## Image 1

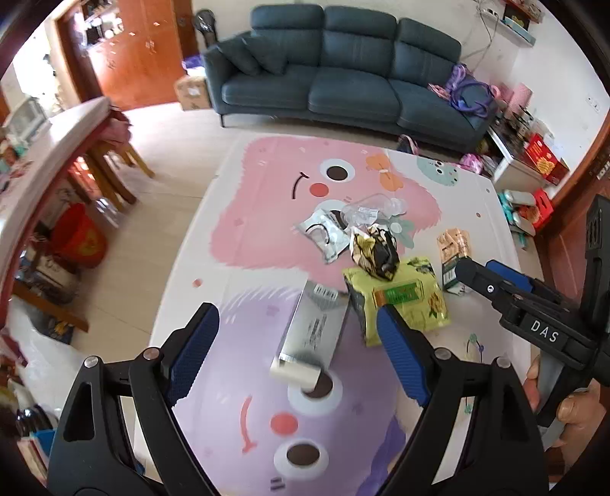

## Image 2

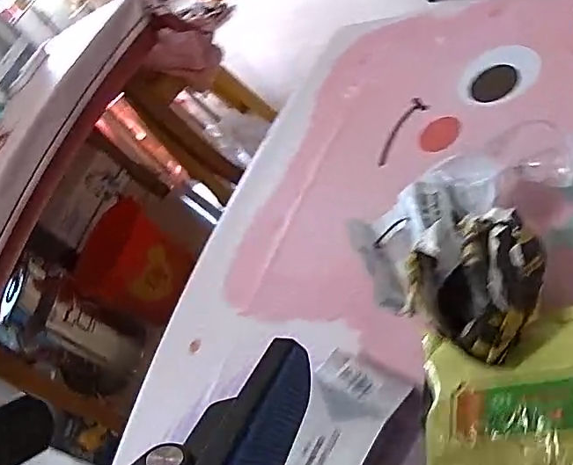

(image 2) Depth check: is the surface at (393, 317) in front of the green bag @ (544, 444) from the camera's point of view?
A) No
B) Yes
A)
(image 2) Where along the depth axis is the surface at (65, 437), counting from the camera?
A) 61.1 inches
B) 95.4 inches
A)
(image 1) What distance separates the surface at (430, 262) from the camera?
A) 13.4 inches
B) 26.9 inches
A)
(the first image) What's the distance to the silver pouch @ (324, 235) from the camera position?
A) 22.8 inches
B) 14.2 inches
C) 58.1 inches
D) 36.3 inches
B)
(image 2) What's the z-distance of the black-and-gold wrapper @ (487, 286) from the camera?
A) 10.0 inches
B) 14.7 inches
A)
